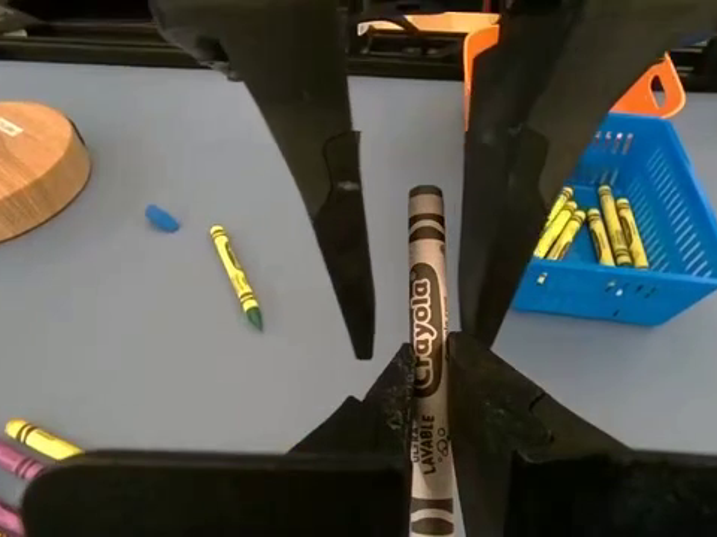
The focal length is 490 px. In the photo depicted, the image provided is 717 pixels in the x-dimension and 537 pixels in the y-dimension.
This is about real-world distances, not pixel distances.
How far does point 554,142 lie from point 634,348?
224 mm

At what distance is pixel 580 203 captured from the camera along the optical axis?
0.348m

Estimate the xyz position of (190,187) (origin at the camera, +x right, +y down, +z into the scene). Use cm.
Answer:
(-12.6, -6.1, 36.5)

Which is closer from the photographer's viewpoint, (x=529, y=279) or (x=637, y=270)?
(x=637, y=270)

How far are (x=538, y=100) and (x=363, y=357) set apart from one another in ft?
0.215

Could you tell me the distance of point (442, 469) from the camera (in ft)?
0.297

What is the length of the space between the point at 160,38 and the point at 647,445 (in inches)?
21.61

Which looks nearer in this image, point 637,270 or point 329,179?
point 329,179

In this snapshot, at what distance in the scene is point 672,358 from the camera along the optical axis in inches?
10.49

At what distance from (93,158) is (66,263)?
11.5 cm

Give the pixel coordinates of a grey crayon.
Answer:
(420, 358)

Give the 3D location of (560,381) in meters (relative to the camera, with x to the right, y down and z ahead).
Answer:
(0.109, 0.061, 0.257)

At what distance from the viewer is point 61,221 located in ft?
1.121

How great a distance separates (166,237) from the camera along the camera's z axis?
0.330m

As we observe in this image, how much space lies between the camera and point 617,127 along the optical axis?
33.5 cm

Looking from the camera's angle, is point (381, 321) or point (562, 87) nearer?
point (562, 87)

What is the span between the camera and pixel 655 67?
1.237 ft

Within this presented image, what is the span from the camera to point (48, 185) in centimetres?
33.3
